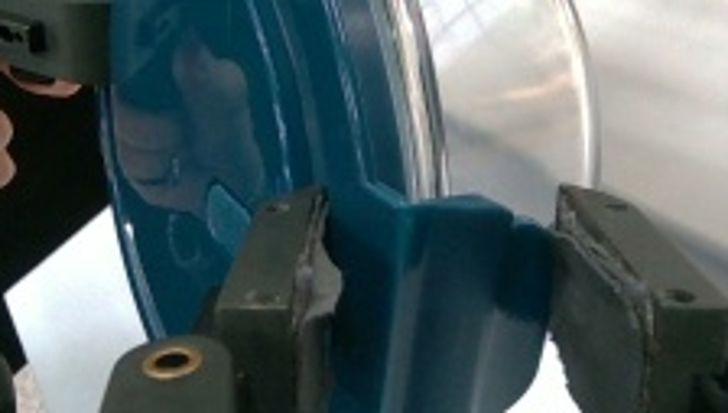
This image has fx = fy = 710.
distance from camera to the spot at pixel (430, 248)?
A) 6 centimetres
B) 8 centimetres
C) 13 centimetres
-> B
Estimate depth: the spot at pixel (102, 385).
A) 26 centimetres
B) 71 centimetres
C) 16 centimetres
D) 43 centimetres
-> D
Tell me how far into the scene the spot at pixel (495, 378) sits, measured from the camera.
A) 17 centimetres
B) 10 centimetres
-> B
